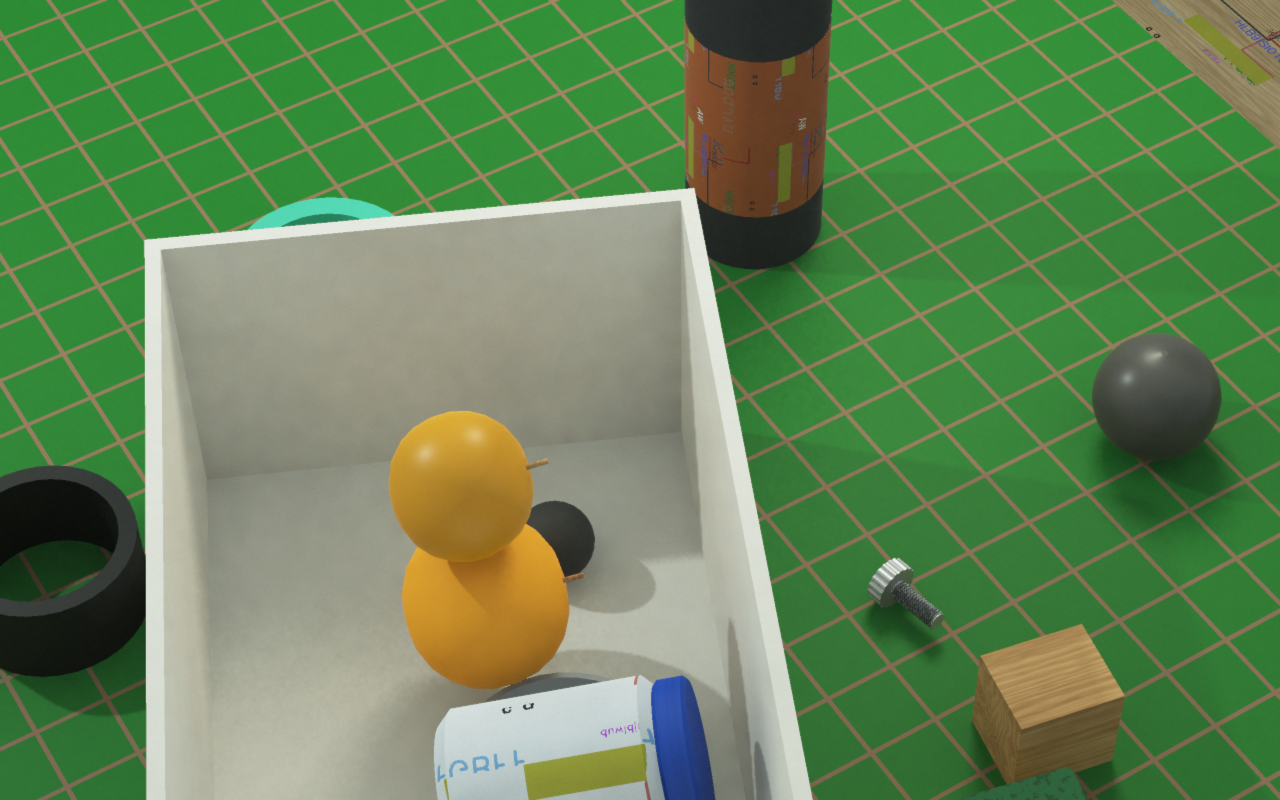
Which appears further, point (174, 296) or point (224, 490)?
point (224, 490)

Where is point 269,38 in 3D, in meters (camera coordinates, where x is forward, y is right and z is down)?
(1.655, -0.221, -0.216)

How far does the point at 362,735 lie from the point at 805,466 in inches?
10.77

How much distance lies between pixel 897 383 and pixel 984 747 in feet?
0.765

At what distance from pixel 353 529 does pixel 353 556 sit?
0.017m

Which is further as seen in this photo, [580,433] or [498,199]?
[498,199]

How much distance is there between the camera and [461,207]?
5.107ft

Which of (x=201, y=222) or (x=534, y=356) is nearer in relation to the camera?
(x=534, y=356)

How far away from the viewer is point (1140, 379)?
1383 millimetres

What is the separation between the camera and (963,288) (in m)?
1.509

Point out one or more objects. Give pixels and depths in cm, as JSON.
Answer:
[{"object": "ball", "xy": [1156, 396], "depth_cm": 137.9}]

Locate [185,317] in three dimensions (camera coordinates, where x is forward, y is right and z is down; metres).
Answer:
(1.333, -0.218, -0.040)

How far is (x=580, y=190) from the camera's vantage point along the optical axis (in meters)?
1.564

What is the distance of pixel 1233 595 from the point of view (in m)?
1.367

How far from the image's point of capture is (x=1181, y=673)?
1336mm

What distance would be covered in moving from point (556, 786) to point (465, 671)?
12.1 cm

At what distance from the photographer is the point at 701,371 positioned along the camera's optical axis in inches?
51.05

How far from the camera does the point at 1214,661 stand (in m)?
1.341
